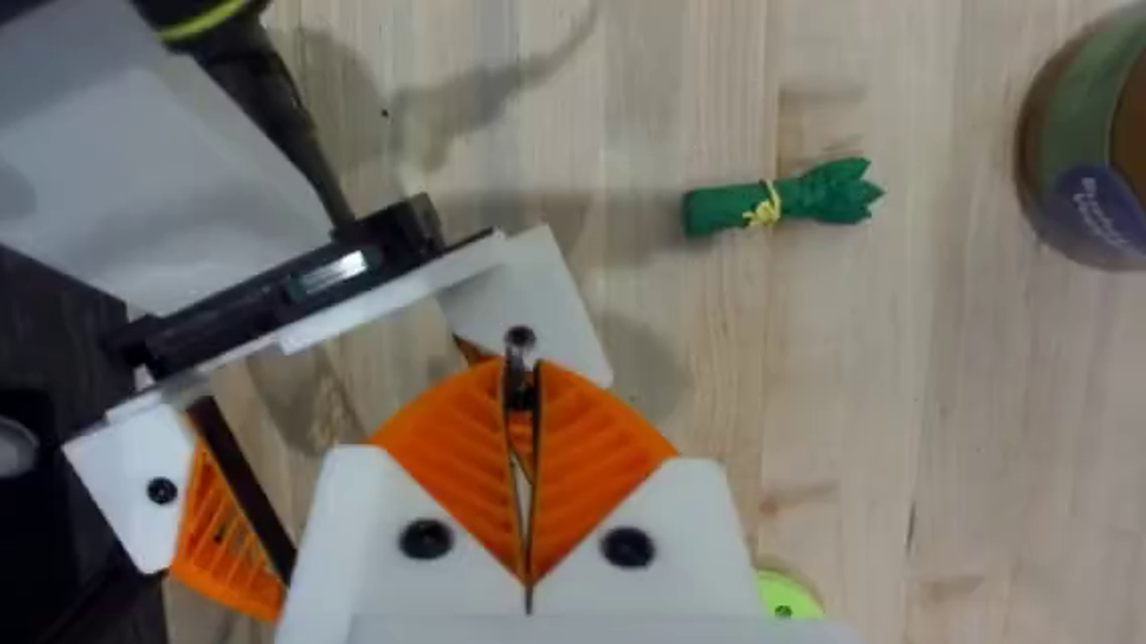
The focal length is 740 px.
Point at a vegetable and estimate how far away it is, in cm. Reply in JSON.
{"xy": [783, 202], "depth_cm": 38.1}
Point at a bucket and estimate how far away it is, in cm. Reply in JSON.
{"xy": [1088, 132], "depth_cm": 33.8}
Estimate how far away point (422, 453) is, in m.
0.169
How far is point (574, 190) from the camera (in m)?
0.399
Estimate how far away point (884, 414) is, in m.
0.424
